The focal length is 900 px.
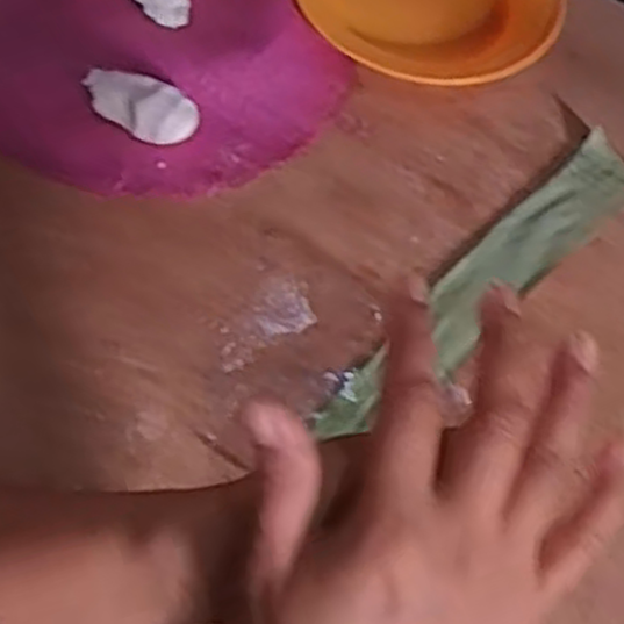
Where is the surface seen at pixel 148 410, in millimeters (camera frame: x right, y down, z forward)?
(-104, 62, 584)

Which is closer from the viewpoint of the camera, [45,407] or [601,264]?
[45,407]

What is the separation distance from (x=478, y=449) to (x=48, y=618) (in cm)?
19.3

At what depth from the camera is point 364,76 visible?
69.6 centimetres

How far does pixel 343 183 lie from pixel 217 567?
378 mm

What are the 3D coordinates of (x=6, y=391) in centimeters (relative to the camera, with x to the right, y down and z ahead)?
(-19.4, 4.9, 58.3)

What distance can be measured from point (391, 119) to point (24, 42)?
0.286 metres

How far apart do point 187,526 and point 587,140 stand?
47.2 cm

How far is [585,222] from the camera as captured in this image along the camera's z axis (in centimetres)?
66.3

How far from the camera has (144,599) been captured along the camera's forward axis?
1.155 ft

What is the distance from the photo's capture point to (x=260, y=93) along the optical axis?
68.2 cm

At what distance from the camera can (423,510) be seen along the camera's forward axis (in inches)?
10.73

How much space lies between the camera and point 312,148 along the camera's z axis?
2.198 ft

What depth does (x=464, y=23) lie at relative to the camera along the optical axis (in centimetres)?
76.2

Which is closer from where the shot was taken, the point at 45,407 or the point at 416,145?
the point at 45,407

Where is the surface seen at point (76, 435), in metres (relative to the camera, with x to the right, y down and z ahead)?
(-0.147, 0.076, 0.575)

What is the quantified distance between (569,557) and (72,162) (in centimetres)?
47.7

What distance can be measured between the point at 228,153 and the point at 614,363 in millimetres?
311

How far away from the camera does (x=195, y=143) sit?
2.165ft

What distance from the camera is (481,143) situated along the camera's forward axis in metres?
0.690

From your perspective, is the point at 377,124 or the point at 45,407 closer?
the point at 45,407
